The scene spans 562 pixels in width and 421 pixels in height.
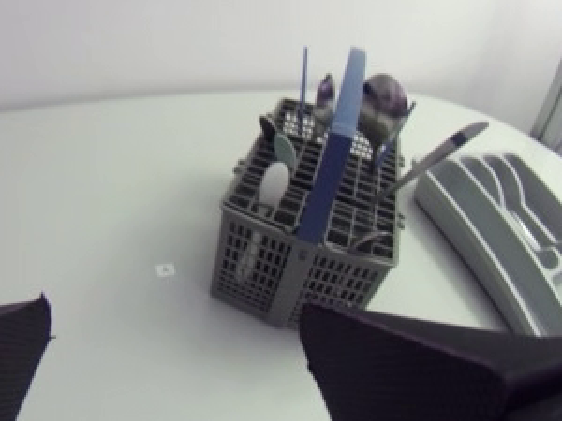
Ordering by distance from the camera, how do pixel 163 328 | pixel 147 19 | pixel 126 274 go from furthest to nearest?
1. pixel 147 19
2. pixel 126 274
3. pixel 163 328

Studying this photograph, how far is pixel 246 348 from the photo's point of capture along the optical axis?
37.3 centimetres

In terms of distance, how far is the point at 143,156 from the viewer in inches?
21.70

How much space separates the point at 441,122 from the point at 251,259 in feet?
2.122

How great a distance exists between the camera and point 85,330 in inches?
13.53

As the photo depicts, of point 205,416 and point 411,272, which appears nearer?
point 205,416

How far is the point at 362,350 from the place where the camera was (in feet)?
0.278

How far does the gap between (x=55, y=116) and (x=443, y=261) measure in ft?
1.973

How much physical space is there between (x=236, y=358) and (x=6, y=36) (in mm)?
566

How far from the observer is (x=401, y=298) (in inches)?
18.17

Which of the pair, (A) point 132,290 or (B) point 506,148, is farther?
(B) point 506,148

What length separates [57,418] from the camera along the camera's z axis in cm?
27.6

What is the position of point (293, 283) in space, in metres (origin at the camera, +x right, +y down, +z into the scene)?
(0.011, 0.060, 0.352)

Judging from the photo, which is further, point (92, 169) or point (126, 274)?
point (92, 169)

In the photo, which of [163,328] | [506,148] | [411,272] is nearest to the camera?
[163,328]

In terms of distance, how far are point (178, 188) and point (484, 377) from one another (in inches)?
19.39

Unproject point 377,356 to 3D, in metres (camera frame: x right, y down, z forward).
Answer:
(0.020, 0.028, 0.079)

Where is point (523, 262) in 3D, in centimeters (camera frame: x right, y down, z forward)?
(33.2, 6.9, 50.2)

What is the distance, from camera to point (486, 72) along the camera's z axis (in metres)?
1.052

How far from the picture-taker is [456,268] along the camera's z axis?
0.517 metres

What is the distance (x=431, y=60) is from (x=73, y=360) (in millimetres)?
957

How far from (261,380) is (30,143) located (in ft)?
1.493

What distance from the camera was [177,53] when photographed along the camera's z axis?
2.197 ft
